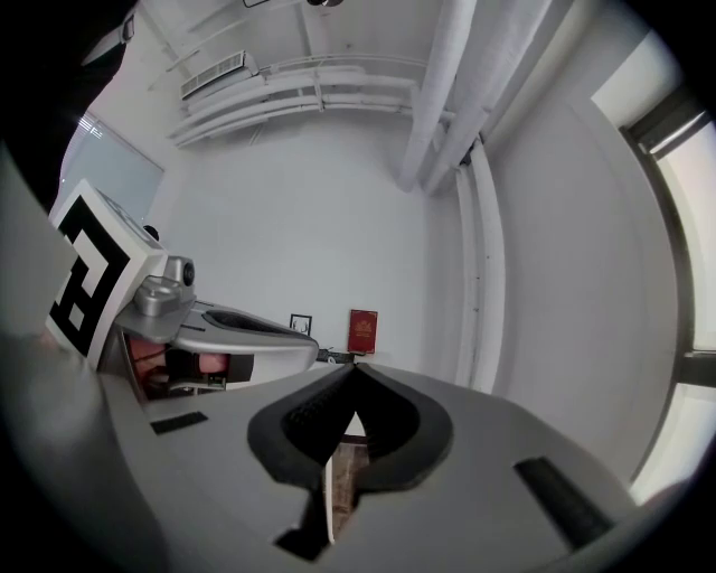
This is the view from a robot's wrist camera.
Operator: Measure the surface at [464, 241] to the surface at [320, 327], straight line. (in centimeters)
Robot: 102.7
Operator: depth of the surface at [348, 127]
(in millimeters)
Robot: 1302
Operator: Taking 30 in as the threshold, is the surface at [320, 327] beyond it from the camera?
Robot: Yep.
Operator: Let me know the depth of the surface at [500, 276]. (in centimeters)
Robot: 59.8
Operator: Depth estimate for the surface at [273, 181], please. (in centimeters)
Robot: 124.1
